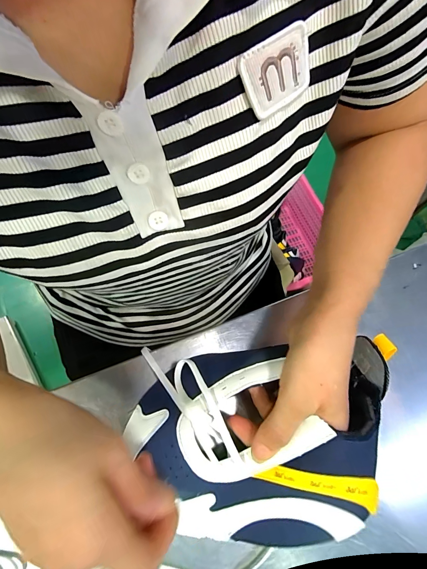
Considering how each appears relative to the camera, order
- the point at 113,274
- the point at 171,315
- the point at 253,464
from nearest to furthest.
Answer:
the point at 113,274
the point at 253,464
the point at 171,315

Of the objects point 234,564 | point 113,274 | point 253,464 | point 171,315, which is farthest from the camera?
point 171,315

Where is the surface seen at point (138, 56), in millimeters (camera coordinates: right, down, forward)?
(-32, -98, 125)

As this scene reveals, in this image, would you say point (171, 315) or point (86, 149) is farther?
point (171, 315)

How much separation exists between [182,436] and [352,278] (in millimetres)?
187

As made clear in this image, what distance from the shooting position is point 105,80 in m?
0.140

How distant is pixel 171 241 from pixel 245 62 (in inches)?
3.96

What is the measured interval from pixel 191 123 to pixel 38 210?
0.298ft

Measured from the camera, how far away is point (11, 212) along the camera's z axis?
149 mm

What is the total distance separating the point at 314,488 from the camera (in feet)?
0.662

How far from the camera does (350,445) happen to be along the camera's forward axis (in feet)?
0.643

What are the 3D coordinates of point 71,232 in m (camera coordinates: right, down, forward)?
(-0.079, -0.029, 0.161)

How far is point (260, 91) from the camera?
15.0 centimetres

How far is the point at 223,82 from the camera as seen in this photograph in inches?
5.73

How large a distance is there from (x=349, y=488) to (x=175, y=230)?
21.1 cm

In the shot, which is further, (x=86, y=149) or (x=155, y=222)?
(x=155, y=222)

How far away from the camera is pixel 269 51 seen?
0.141 m

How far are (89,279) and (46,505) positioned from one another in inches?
4.64

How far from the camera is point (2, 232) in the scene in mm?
154

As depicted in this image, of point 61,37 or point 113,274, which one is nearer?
point 61,37

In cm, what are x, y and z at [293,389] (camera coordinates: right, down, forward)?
(5.6, 7.3, 20.3)

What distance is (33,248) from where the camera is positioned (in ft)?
0.530
